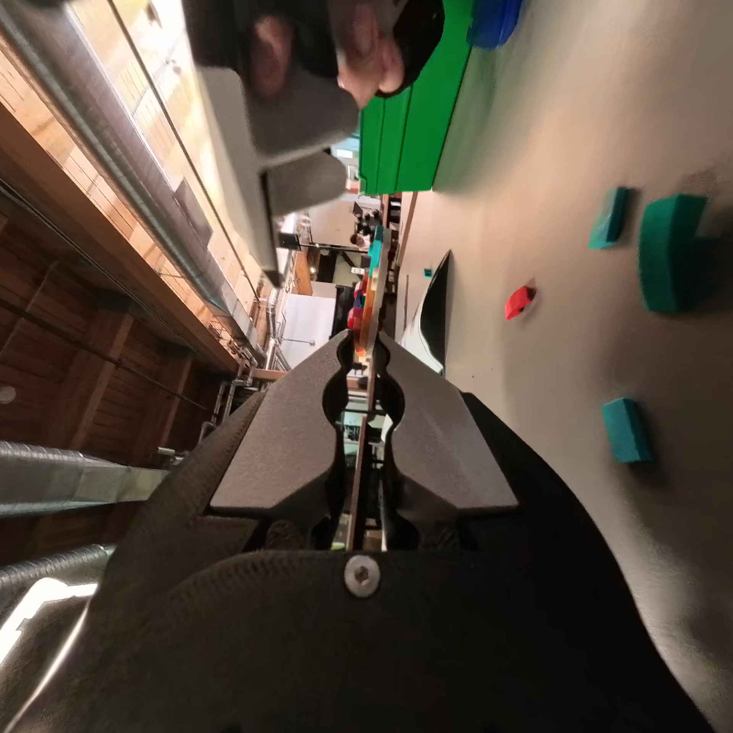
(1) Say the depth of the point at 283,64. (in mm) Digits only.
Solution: 116
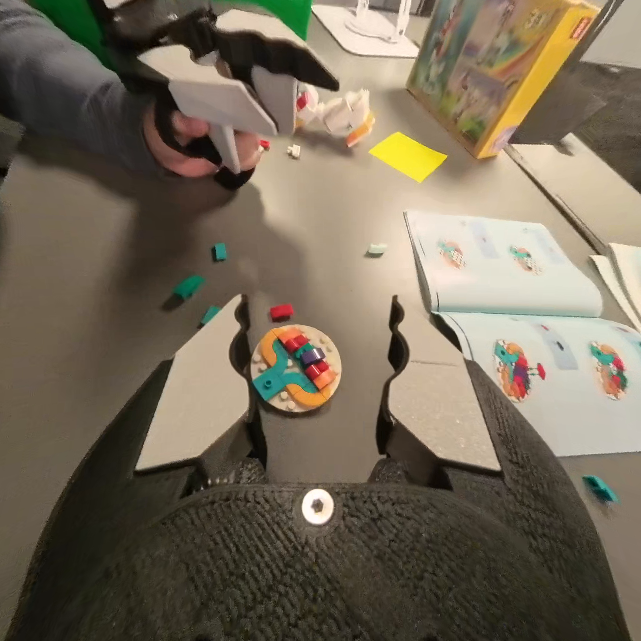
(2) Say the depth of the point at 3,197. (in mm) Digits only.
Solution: 226
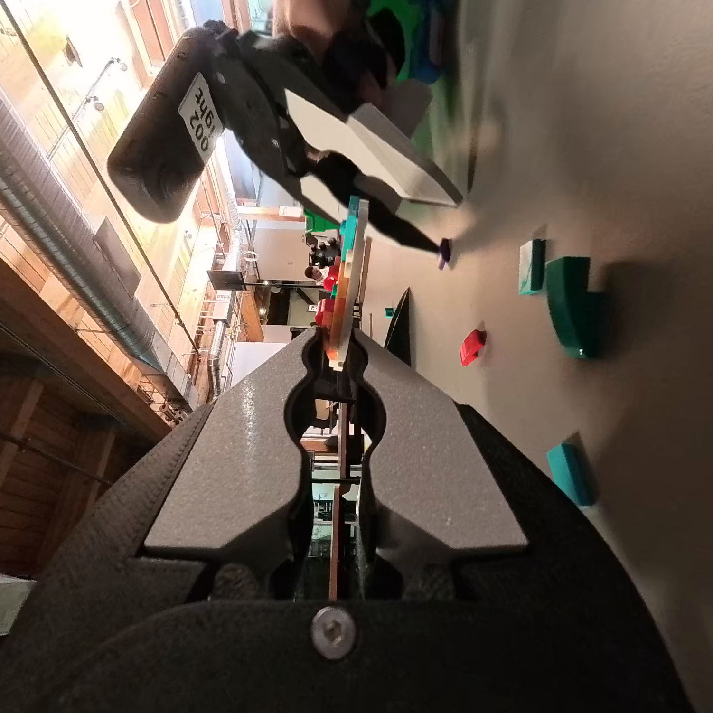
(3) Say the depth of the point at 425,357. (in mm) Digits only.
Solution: 266
